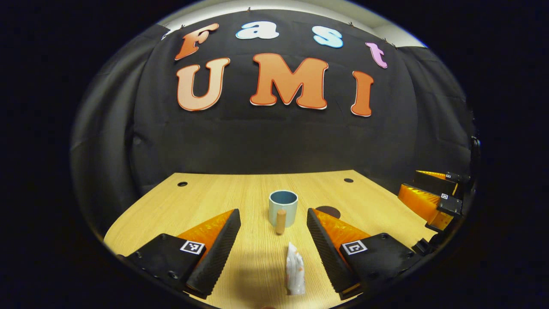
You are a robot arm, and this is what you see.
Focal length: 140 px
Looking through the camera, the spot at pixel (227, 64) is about 45.0 centimeters away.
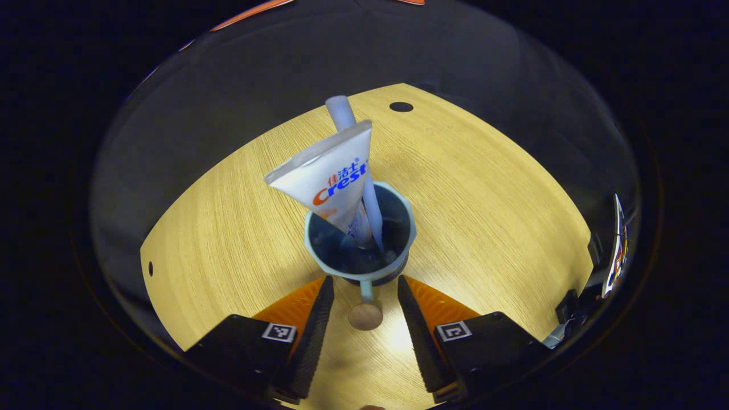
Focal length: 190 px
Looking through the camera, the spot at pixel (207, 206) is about 32.5 centimeters away.
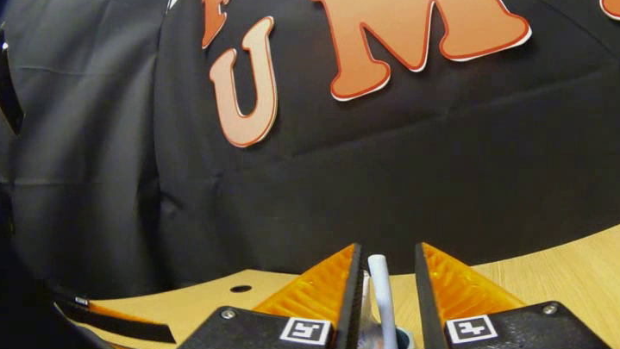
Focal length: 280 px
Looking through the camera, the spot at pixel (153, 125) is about 89.7 centimeters away.
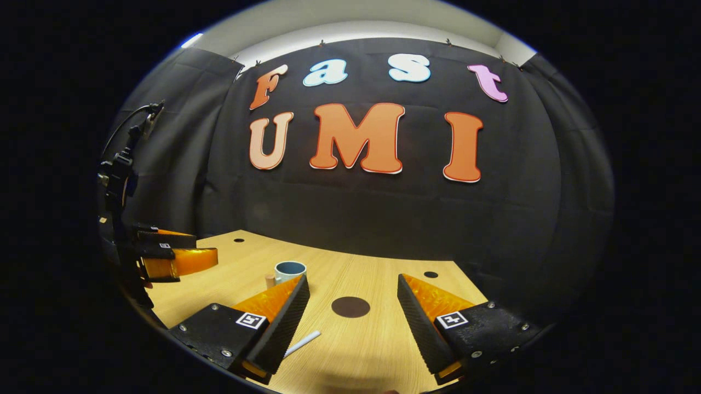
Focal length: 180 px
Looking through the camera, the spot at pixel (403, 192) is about 60.7 centimeters away.
